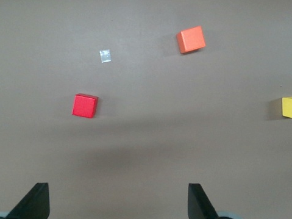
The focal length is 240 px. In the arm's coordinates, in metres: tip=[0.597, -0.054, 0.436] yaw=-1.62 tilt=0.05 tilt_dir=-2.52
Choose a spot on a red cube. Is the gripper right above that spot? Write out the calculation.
Red cube: at (85, 105)
Where the gripper would land: (125, 102)
Gap right in the picture ~ -0.093 m
Gap up in the picture ~ 0.001 m
Picture right, in the arm's axes = (cos(yaw), sin(yaw)) = (cos(-1.62), sin(-1.62)) = (-0.049, -0.999)
Picture up, in the arm's axes = (-sin(yaw), cos(yaw)) = (0.999, -0.049)
Move = gap right * picture right + gap up * picture up = -0.093 * (-0.049, -0.999) + 0.001 * (0.999, -0.049) = (0.006, 0.093) m
Target = tip + move = (0.597, -0.054) + (0.006, 0.093) = (0.603, 0.039) m
Distance to move = sqrt(0.006**2 + 0.093**2) = 0.093 m
Lined up (within 0.02 m)? 0.093 >= 0.02, so no
